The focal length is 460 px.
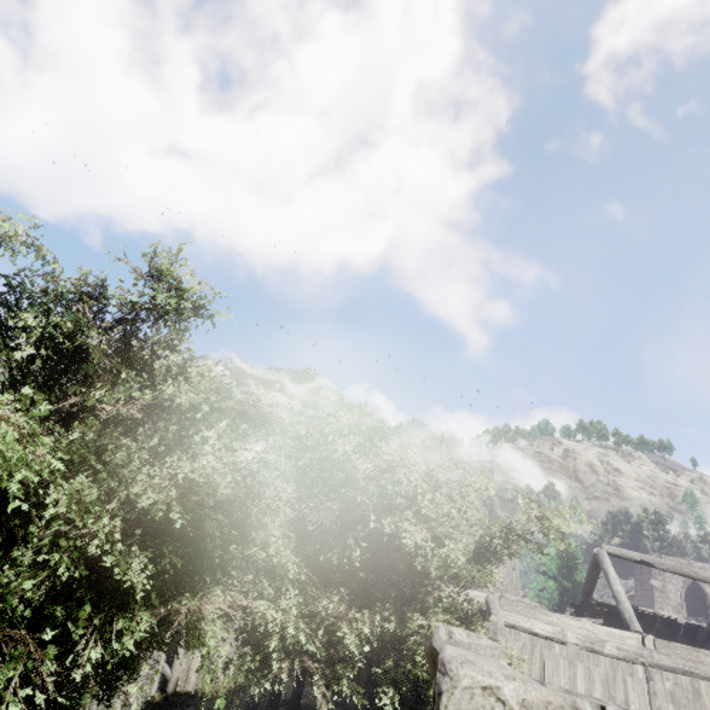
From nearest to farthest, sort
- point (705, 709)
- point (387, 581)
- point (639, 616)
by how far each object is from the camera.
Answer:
1. point (387, 581)
2. point (705, 709)
3. point (639, 616)

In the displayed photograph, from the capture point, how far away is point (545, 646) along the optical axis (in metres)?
16.8

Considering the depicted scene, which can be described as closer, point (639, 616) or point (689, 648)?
point (689, 648)

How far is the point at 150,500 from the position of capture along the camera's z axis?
4.74m

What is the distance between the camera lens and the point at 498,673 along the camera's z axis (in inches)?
111

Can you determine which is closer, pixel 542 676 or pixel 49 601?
pixel 49 601

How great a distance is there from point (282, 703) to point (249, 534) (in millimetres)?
20979

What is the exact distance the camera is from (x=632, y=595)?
51418 mm

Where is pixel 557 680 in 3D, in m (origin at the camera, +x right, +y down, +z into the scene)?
(6.38, 10.53, 16.34)

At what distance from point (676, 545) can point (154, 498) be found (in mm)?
86500

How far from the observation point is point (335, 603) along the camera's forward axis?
10.7 metres

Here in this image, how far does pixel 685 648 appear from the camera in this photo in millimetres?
16298

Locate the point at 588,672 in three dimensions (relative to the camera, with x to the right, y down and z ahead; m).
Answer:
(7.36, 10.22, 16.36)

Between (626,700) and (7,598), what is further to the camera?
(626,700)

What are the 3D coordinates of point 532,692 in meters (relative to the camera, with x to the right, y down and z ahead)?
(0.96, 1.87, 2.79)

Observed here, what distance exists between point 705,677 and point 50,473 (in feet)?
64.5

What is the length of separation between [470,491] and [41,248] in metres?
12.6

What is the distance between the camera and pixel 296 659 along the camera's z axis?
10.4m

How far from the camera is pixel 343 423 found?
13488mm

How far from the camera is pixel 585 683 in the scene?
16.2 m

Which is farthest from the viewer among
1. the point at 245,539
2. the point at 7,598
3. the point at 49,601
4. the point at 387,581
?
the point at 387,581

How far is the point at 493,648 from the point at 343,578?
32.5 feet

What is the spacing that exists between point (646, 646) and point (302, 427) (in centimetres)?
1394
